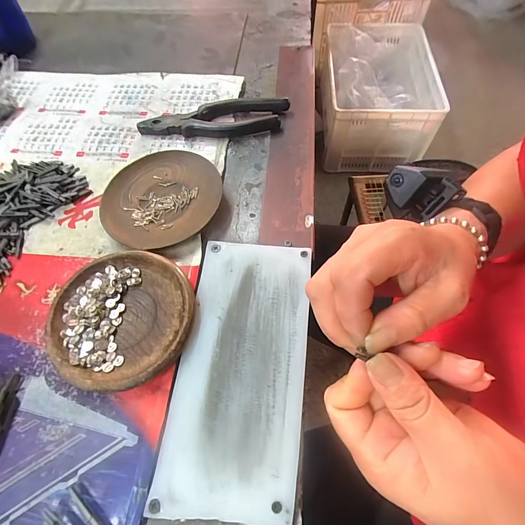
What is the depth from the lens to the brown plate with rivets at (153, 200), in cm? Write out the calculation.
Edges: (100, 200), (220, 199)
Physical size across the view ≈ 11.9 cm
Size in the image = √((220 − 100)² + (200 − 199)²) = 120 px
Focal length ≈ 320 px
Depth = focal length × physical size / size in the image = 320 × 11.9 / 120 = 31.7 cm
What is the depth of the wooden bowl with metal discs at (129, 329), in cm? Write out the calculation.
Edges: (47, 320), (193, 320)
Physical size across the view ≈ 11.8 cm
Size in the image = 193 − 47 = 146 px
Depth = focal length × physical size / size in the image = 320 × 11.8 / 146 = 25.9 cm
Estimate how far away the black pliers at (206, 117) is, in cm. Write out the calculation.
Edges: (137, 128), (289, 109)
Physical size across the view ≈ 17.4 cm
Size in the image = √((289 − 137)² + (128 − 109)²) = 153 px
Depth = focal length × physical size / size in the image = 320 × 17.4 / 153 = 36.4 cm
